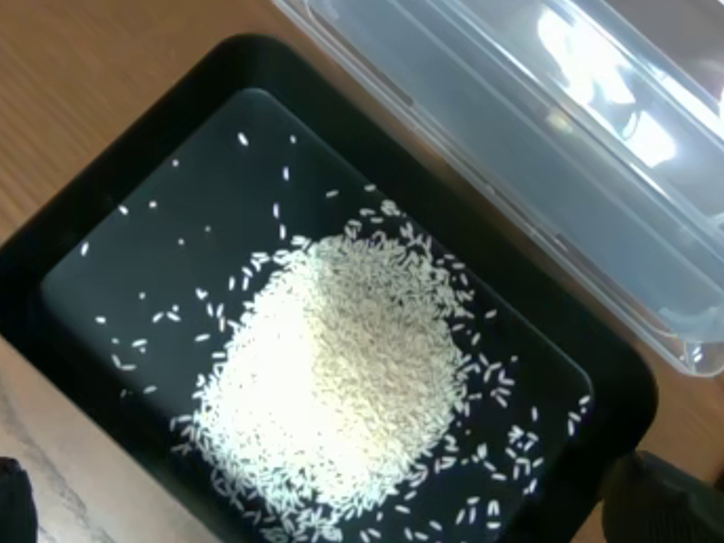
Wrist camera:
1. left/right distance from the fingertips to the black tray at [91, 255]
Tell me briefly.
Approximately 10.9 cm to the left.
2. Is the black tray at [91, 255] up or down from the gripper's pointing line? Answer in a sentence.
It's down in the gripper's frame.
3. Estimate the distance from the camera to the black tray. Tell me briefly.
Somewhere near 33.6 cm.
